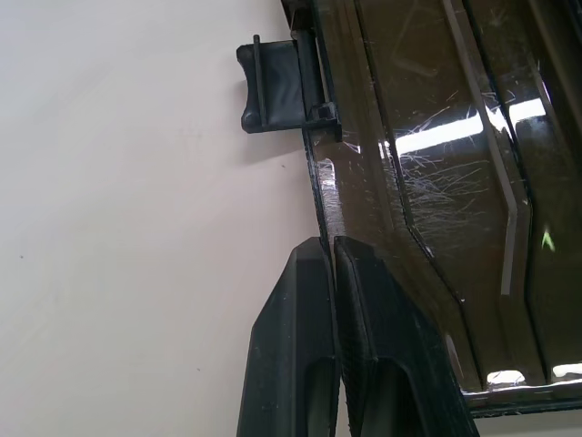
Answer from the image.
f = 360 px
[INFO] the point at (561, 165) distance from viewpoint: 102 mm
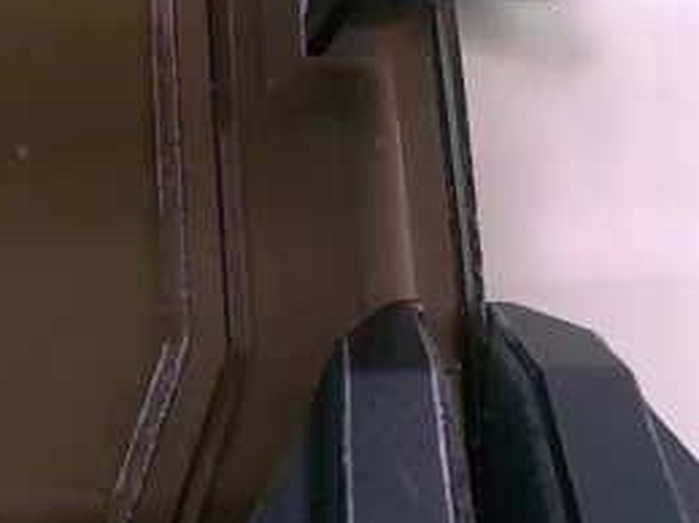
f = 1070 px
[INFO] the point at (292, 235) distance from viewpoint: 107 mm
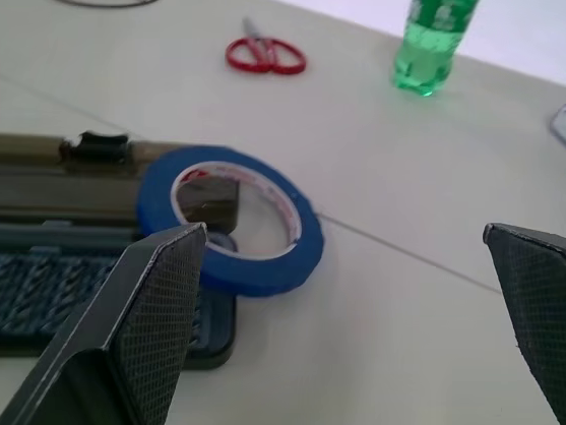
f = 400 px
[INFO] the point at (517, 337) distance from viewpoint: 88 mm
